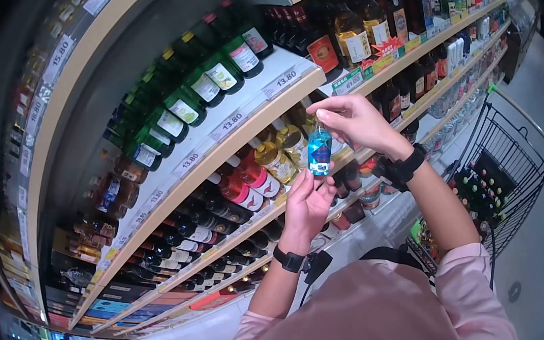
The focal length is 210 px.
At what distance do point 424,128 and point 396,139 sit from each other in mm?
1050

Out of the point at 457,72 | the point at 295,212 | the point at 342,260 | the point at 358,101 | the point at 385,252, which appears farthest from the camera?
the point at 342,260

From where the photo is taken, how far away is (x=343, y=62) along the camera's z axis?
1.767 ft

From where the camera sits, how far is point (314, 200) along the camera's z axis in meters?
0.390

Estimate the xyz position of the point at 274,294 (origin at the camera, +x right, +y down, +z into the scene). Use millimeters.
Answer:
(2, 250, 368)

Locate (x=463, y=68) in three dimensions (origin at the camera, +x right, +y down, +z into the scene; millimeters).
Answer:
(967, -556, 624)

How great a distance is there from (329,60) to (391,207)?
1214 mm

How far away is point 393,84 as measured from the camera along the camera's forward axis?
1.955 feet

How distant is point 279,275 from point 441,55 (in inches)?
40.58

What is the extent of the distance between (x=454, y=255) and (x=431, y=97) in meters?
0.796

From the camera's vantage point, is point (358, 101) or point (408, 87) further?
point (408, 87)

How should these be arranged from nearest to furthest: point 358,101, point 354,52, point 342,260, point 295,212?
point 358,101 < point 295,212 < point 354,52 < point 342,260

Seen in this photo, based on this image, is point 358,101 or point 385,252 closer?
point 358,101

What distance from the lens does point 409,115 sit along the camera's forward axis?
2.360 feet

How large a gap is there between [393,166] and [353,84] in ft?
1.020

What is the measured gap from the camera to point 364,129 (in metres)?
0.270

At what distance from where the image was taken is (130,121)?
501mm

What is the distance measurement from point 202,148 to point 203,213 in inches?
11.92

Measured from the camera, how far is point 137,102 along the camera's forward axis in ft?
1.598

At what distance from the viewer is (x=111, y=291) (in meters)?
0.787

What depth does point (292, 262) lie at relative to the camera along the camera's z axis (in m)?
0.354

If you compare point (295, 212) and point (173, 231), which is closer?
point (295, 212)

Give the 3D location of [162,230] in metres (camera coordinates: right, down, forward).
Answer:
(-0.399, 0.211, 0.661)
